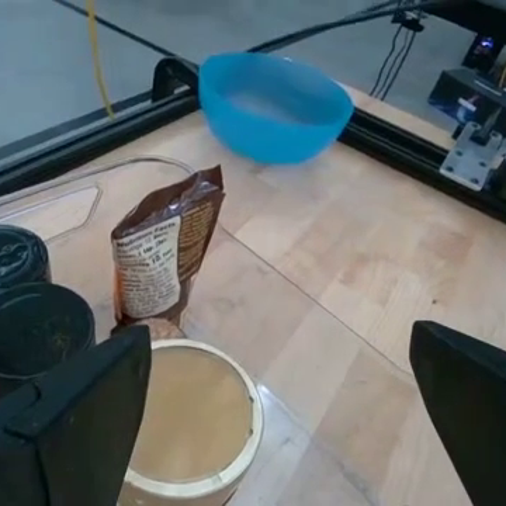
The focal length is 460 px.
Q1. Which direction, right or left as seen in the image, should the pouch near x=165, y=253 be nudged to get it closer to the dark jars near x=14, y=298?
A1. left

Q2. To set a sponge in the same half of the image as the dark jars near x=14, y=298, should the robot put it in the right or left half?
A2. left

